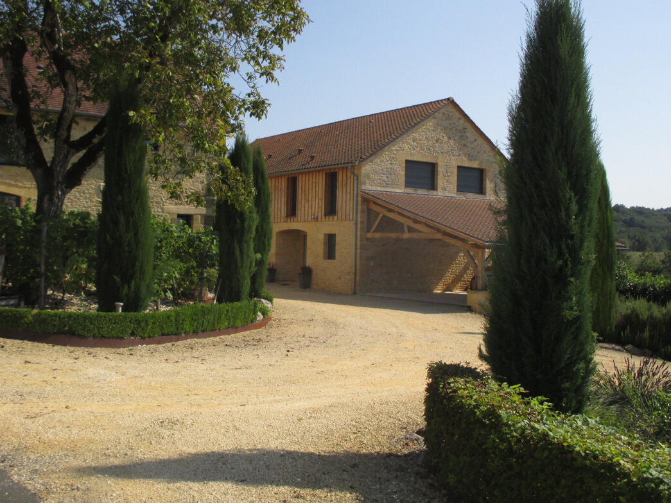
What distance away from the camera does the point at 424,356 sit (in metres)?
10.6

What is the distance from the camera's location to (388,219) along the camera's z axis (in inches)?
907

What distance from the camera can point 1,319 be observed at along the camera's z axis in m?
9.45

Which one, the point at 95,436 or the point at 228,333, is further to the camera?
the point at 228,333

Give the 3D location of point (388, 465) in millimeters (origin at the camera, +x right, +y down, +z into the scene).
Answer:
(422, 1688, 4712)

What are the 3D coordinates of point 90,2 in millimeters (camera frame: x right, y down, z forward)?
(-4329, -4409, 10643)

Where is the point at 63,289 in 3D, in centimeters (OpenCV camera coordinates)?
(-512, 71, 1141)

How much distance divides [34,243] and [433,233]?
37.7 feet

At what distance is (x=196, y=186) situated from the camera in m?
18.6

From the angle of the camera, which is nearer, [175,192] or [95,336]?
[95,336]

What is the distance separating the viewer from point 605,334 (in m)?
12.7

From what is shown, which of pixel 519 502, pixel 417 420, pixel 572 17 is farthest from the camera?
pixel 417 420

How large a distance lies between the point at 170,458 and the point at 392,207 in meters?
16.2

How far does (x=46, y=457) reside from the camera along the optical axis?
463 centimetres

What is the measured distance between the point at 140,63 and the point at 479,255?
1126cm

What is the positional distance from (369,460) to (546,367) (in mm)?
1590

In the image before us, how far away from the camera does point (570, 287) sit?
4.62m

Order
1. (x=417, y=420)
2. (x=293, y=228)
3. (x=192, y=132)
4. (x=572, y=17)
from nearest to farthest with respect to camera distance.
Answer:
(x=572, y=17), (x=417, y=420), (x=192, y=132), (x=293, y=228)

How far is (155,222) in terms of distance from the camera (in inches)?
487

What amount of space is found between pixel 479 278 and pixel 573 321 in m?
13.7

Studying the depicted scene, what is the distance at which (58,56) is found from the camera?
11.2m

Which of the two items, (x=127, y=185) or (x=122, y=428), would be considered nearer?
(x=122, y=428)

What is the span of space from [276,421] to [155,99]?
7524 millimetres
